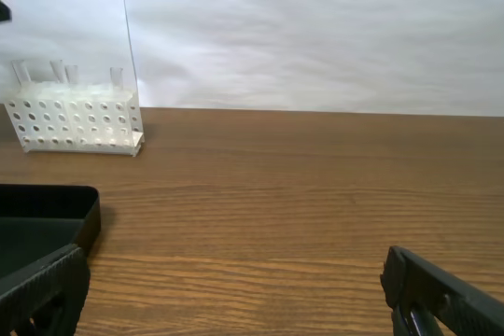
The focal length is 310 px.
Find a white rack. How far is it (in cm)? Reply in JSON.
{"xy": [71, 117], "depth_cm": 44.4}
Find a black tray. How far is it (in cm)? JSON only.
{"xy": [7, 223], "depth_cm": 33.9}
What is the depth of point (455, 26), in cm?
53.4
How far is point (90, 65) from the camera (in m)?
0.58
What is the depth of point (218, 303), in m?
0.27
